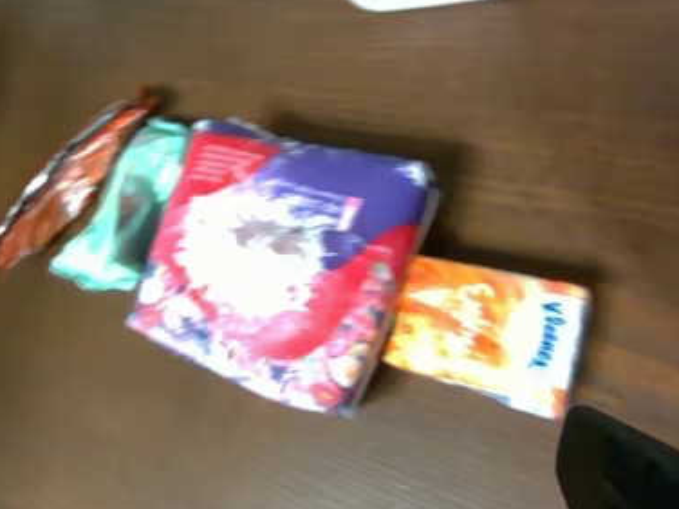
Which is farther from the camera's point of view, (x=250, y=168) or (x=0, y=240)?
(x=0, y=240)

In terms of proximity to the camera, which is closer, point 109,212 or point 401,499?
point 401,499

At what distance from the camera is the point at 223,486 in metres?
0.310

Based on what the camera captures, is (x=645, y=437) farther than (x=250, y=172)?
No

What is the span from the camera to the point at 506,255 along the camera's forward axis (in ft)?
0.948

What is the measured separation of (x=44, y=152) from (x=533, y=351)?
38.8cm

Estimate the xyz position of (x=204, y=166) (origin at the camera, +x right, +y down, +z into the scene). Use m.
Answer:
(-0.069, -0.045, 0.293)

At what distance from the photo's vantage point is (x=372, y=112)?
0.336 m

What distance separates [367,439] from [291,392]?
60 mm

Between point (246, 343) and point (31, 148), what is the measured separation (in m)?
0.309

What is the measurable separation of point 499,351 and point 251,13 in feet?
0.905

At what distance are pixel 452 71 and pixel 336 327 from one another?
160 mm

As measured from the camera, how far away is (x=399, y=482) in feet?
0.916

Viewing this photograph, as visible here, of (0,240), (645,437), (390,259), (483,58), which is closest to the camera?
(645,437)

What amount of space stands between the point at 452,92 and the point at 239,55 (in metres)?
0.148

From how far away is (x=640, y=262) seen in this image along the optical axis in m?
0.269

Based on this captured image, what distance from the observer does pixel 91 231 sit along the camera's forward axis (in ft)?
1.134

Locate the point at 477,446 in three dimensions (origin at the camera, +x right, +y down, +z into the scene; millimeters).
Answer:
(60, 85, 271)

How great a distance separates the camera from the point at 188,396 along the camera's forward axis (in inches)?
13.09

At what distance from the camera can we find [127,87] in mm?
420

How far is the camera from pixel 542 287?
25.1cm

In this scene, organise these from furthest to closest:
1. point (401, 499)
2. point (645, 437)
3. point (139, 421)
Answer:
point (139, 421)
point (401, 499)
point (645, 437)

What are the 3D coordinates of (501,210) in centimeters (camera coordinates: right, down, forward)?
(7.5, -2.1, 29.5)
